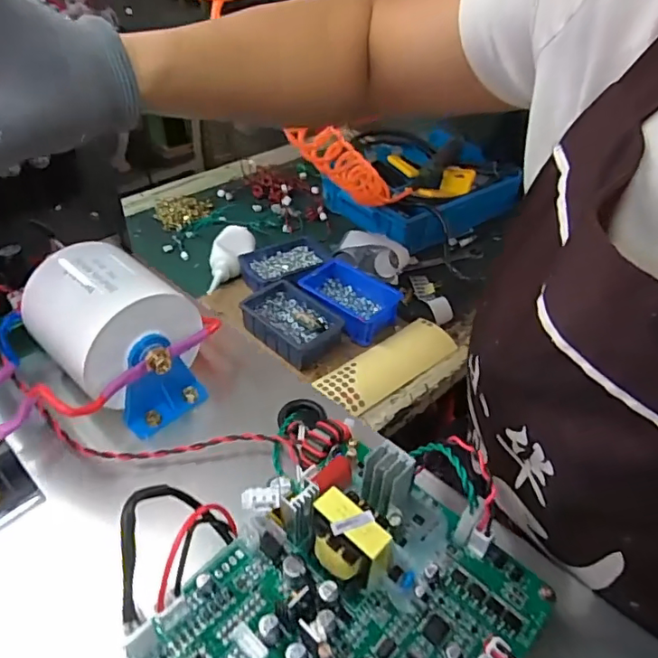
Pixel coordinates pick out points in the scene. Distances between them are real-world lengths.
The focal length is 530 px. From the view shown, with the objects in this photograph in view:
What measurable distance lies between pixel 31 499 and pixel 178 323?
0.382 ft

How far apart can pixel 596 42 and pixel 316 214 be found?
2.831ft

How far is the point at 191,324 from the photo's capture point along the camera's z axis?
31.2 cm

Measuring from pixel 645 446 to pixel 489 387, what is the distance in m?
0.088

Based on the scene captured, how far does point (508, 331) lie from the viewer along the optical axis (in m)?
0.256

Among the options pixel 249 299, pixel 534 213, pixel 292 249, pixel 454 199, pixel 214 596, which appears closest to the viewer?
pixel 214 596

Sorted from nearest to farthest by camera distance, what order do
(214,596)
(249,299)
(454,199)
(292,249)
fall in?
1. (214,596)
2. (249,299)
3. (292,249)
4. (454,199)

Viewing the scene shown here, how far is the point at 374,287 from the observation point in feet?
2.850

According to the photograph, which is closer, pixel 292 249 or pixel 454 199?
pixel 292 249

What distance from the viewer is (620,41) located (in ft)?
0.761

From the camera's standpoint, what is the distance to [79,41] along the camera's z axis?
244 millimetres

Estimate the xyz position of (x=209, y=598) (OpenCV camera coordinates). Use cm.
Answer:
(-5.0, 11.2, 21.9)

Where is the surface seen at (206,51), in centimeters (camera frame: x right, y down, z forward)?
(-7.2, -16.3, 31.0)

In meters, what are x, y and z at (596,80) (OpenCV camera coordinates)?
(0.124, -0.115, 0.244)

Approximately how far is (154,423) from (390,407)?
46.6 centimetres

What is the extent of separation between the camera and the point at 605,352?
192 millimetres

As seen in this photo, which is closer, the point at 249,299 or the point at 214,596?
the point at 214,596

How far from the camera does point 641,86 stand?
230 millimetres

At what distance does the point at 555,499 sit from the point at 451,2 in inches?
11.42

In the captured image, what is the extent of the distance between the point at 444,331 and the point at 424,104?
20.27 inches

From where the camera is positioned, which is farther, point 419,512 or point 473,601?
point 419,512

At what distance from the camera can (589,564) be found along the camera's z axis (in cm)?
24.5

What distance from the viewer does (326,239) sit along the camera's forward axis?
41.48 inches
